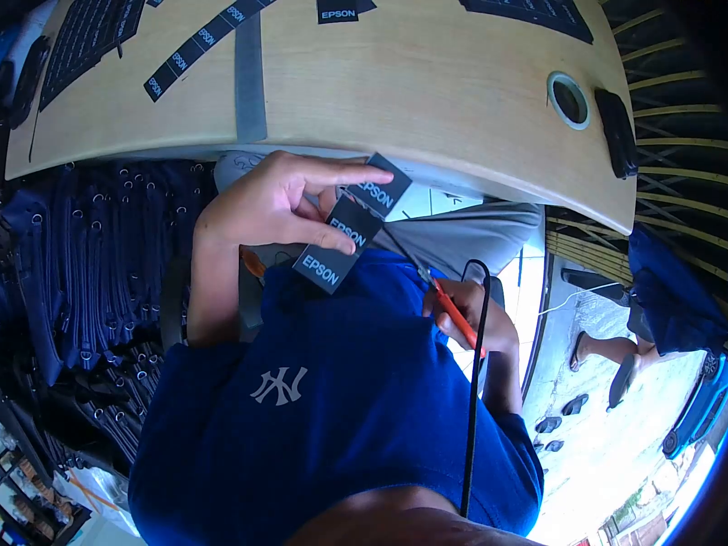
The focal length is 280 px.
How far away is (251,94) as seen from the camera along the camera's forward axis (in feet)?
0.665

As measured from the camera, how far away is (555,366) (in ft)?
3.864

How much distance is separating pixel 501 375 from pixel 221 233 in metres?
0.352

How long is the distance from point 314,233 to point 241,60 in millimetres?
193

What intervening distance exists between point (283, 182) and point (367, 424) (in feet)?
0.601

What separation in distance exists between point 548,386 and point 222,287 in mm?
1653

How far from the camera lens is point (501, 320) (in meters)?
0.281

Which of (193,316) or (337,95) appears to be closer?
(337,95)

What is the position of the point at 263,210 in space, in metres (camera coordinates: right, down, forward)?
(-0.072, -0.046, 0.191)

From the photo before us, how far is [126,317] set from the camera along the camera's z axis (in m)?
0.459

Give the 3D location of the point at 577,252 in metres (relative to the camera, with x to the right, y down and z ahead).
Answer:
(0.774, -0.072, 0.781)

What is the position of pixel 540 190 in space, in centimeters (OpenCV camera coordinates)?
(17.9, -8.0, 23.0)

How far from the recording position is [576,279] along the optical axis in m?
1.067

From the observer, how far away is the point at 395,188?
21.8 cm

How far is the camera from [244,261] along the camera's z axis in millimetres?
528

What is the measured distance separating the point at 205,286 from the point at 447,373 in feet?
0.815

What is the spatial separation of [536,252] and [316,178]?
1.120 m

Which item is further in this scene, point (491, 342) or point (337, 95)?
point (491, 342)

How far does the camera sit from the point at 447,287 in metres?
0.297

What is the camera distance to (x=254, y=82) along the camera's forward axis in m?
0.200

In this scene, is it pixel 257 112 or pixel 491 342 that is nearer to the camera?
pixel 257 112
